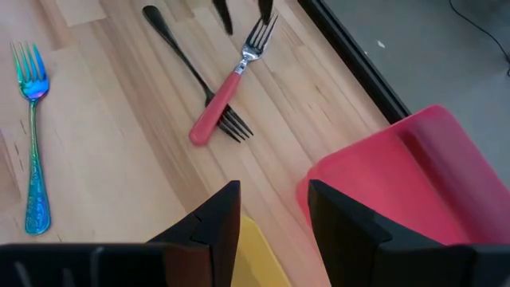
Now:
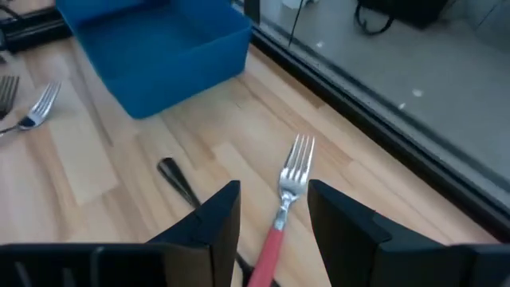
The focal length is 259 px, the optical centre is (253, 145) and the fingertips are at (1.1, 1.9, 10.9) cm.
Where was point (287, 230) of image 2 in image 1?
[244, 77]
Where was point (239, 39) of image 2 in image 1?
out of view
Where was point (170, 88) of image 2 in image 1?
out of view
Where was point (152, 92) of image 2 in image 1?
out of view
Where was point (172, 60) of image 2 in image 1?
out of view
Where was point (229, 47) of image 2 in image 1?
out of view
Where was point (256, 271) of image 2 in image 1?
[216, 96]
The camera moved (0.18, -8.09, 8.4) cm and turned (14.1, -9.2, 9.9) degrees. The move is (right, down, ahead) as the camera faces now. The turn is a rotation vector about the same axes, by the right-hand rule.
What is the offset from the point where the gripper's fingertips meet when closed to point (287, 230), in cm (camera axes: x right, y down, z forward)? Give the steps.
Same point in image 1: (244, 77)
Lens distortion: small
Without the rotation = (244, 77) rotated by (-14.1, 9.2, -9.9) degrees = (280, 141)
Parallax in y = 141 − 230 = -89 px
Pixels from centre = 141 − 145 = -4 px
Depth = (focal length × move down − pixels from centre × move ahead) ÷ parallax = (259 × (-8.09) − (-4) × 8.4) ÷ (-89) = (-2095.31 − (-33.6)) ÷ (-89) = -2061.71 ÷ (-89) = 23.2 cm
Right of the camera = (x − centre x) × depth ÷ focal length = (287 − 253) × 23.2 ÷ 259 = 3.0 cm
Down from the camera = (y − centre y) × depth ÷ focal length = (230 − 145) × 23.2 ÷ 259 = 7.6 cm
From the fingertips = (right, down, depth) − fingertips = (3.0, 7.6, 23.2) − (1.1, 1.9, 10.9) = (1.9, 5.7, 12.3) cm
Between the fingers? no
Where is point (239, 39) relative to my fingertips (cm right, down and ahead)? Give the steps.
Same point in image 1: out of view, so can't triangulate
Depth ≈ 31.1 cm
Right of the camera = (x − centre x) × depth ÷ focal length = (239 − 253) × 31.1 ÷ 259 = -1.7 cm
Down from the camera = (y − centre y) × depth ÷ focal length = (39 − 145) × 31.1 ÷ 259 = -12.7 cm
From the fingertips = (right, down, depth) − fingertips = (-1.7, -12.7, 31.1) − (1.1, 1.9, 10.9) = (-2.8, -14.6, 20.2) cm
Between the fingers? no
